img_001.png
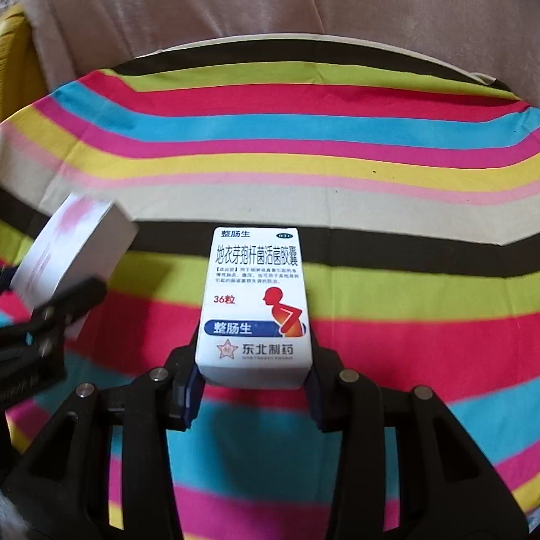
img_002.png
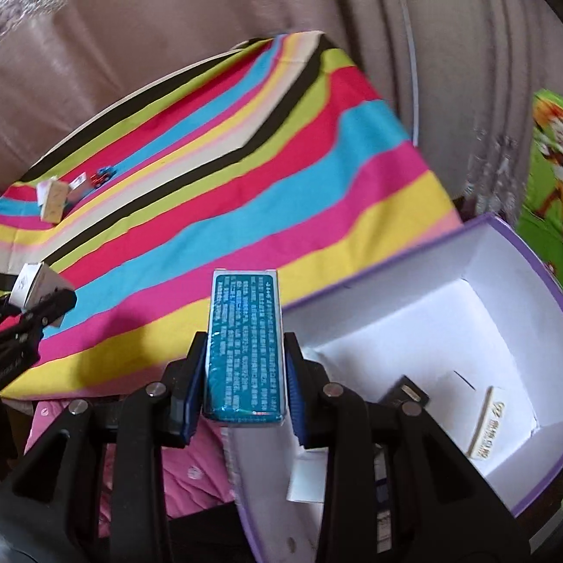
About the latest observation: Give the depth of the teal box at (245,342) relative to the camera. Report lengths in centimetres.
10.3cm
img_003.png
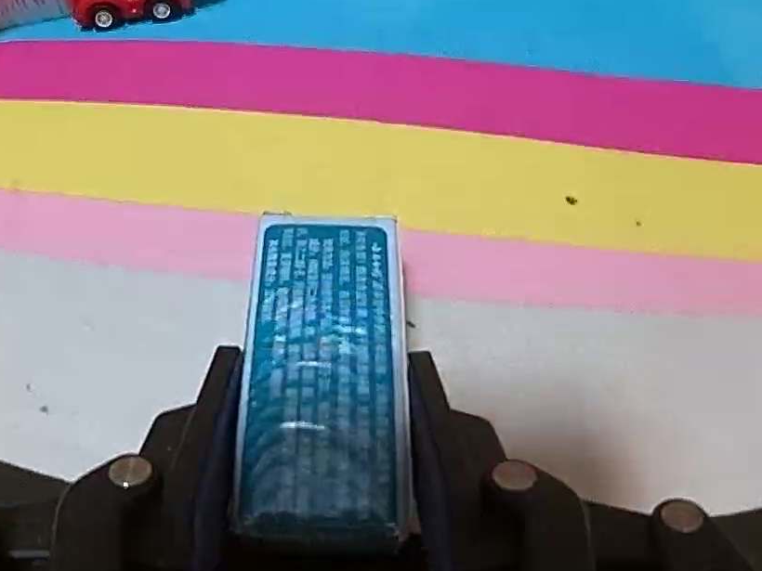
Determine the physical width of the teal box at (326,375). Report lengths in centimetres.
3.1cm
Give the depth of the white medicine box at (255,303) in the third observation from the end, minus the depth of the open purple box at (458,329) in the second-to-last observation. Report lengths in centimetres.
-12.1cm
